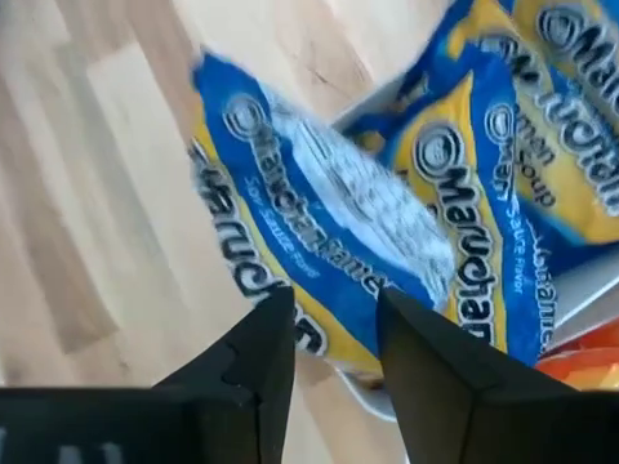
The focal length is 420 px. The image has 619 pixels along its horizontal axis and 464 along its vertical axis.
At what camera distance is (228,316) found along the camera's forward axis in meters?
0.260

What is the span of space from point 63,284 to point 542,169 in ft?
0.935

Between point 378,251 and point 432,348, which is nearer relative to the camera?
point 432,348

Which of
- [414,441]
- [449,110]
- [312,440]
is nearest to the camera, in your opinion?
[414,441]

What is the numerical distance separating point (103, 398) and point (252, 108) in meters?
0.123

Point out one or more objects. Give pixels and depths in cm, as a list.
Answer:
- blue packet [324, 263]: 13.3 cm

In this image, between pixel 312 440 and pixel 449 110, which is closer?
pixel 449 110

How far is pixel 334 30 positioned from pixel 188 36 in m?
0.103

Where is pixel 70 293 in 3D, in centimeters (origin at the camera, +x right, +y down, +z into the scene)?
(-15.9, 4.1, 27.1)

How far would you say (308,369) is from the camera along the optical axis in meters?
0.251

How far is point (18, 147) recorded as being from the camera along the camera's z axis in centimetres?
29.0

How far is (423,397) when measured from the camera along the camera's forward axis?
7.5 cm

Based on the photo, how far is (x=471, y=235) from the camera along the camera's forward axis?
15.5 centimetres

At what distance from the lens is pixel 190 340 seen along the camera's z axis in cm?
25.9

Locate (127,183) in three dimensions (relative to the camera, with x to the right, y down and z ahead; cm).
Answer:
(-12.4, -3.3, 27.9)

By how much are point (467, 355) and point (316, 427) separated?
0.202 meters

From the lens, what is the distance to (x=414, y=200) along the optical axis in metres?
0.147

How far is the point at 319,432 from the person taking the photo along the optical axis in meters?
0.245
